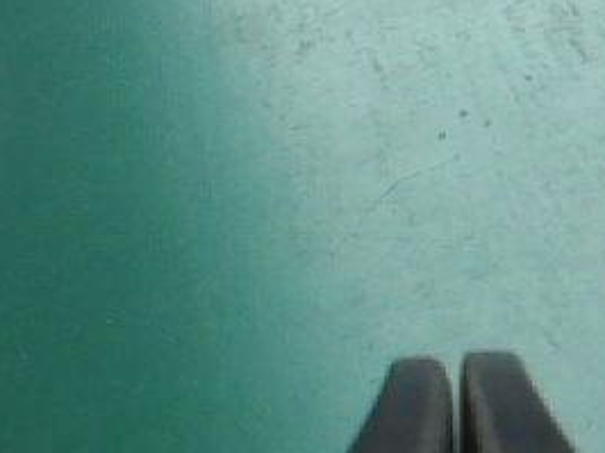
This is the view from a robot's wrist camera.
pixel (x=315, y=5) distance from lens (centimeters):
46.2
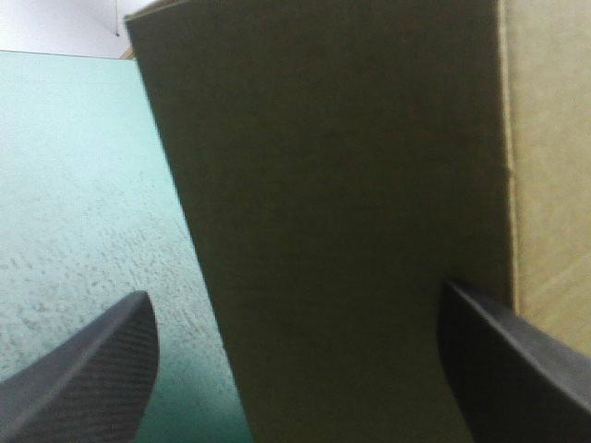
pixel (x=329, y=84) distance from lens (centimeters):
11.2
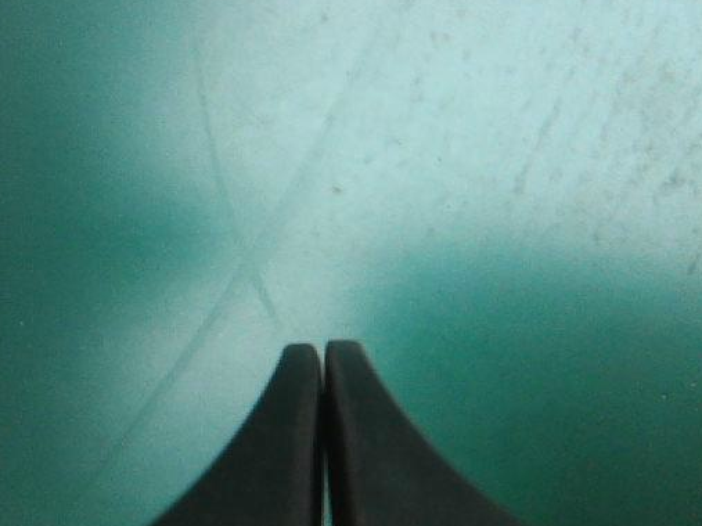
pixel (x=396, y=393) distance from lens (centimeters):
23.3
